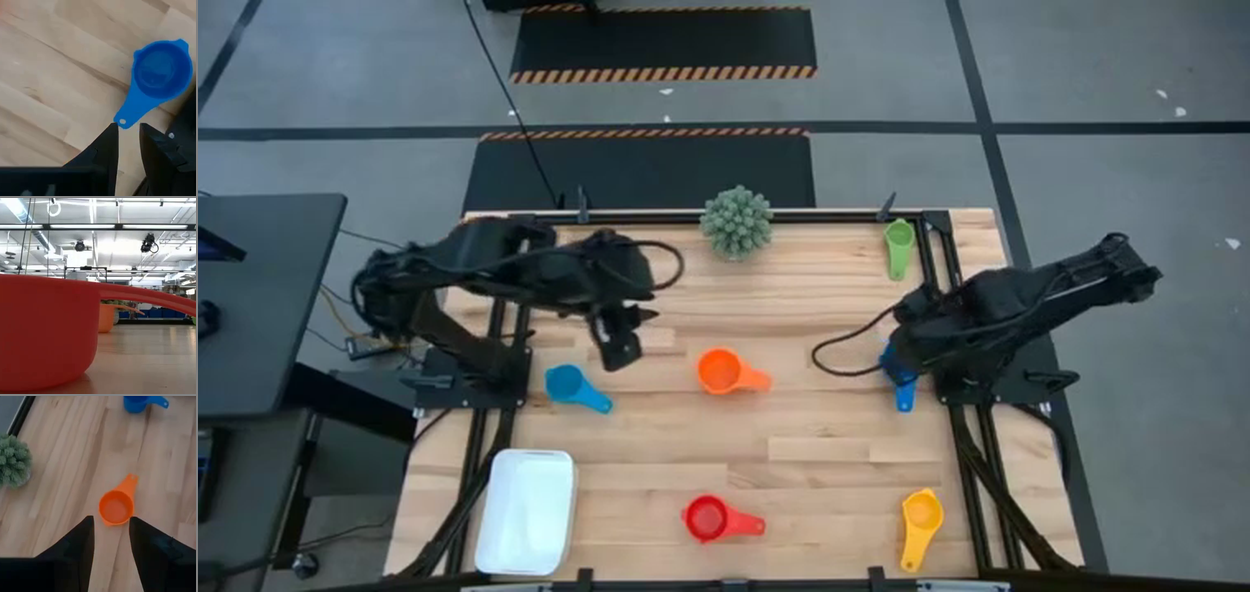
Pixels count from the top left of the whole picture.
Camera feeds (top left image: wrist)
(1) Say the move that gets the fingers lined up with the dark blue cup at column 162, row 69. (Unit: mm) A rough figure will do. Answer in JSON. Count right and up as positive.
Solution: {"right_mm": 65, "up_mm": 2}
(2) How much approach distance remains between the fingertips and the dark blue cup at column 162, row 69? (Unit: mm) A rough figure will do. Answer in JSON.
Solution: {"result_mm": 178}
